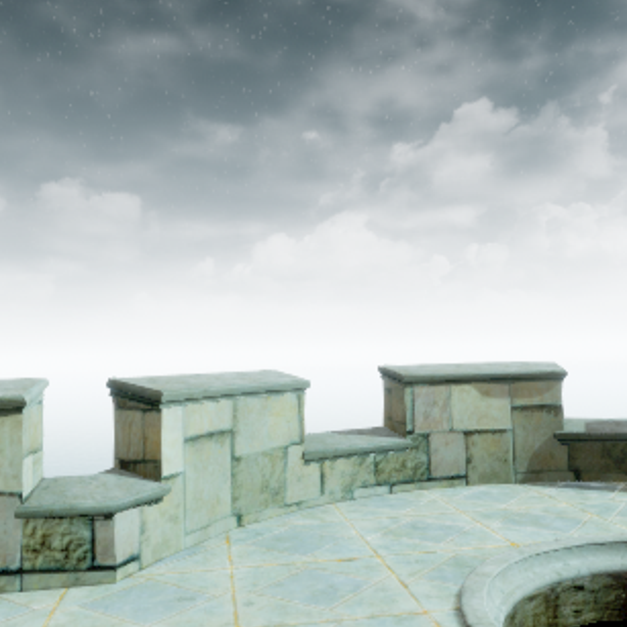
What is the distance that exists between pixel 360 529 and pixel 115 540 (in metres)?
2.39

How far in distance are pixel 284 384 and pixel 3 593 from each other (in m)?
3.23

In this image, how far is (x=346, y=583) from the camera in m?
4.86

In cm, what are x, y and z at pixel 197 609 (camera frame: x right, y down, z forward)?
(-79, 204, 444)

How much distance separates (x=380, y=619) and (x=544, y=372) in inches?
197

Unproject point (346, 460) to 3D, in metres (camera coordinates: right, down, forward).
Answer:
(0.39, 1.76, 7.64)

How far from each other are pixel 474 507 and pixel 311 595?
304 centimetres

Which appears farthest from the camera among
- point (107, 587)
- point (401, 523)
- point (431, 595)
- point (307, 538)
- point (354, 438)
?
point (354, 438)

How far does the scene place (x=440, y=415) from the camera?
26.9 feet

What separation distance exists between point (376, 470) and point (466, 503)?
1.13 metres

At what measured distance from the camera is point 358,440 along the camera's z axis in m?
7.91

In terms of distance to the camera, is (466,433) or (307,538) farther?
(466,433)

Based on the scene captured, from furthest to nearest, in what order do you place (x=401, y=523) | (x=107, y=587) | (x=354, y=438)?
(x=354, y=438), (x=401, y=523), (x=107, y=587)

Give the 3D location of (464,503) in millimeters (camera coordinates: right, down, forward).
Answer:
(1706, 2173, 7300)

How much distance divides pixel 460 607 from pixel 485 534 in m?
1.99

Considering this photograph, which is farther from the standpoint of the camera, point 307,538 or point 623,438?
point 623,438

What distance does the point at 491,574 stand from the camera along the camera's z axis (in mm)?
4765

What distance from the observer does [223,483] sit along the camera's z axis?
252 inches

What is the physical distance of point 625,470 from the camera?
8.19m

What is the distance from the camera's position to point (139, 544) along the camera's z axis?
531cm

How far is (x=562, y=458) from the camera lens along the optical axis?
833 centimetres

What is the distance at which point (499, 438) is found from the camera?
8.34 meters
